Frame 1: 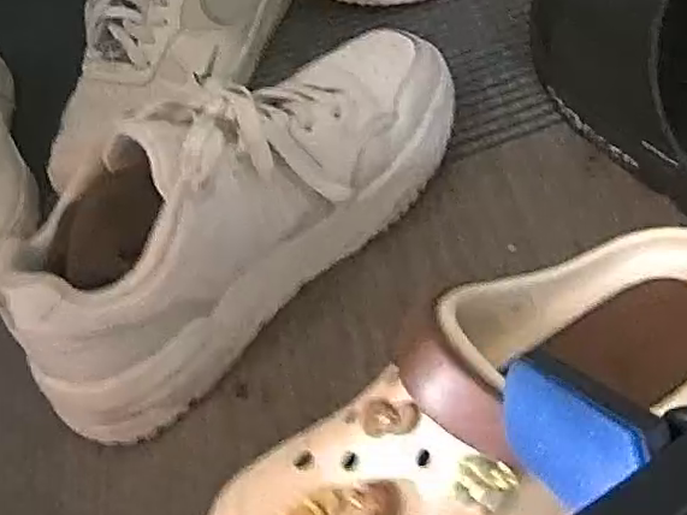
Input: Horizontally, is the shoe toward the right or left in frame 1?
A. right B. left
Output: B
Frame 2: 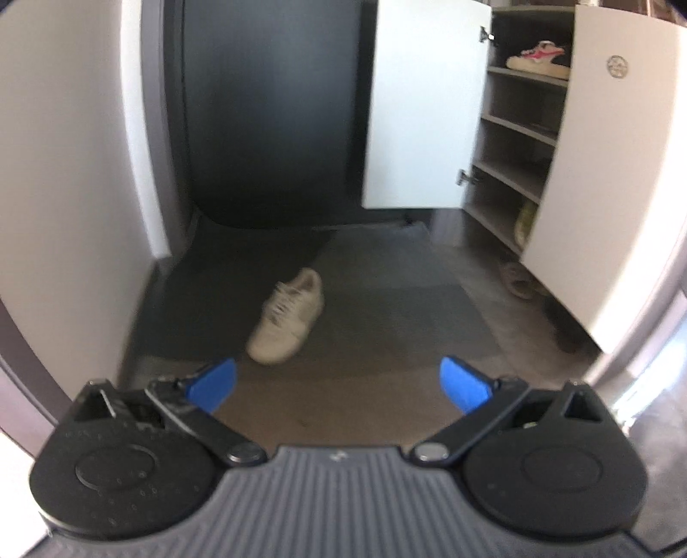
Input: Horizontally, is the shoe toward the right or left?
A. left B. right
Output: B
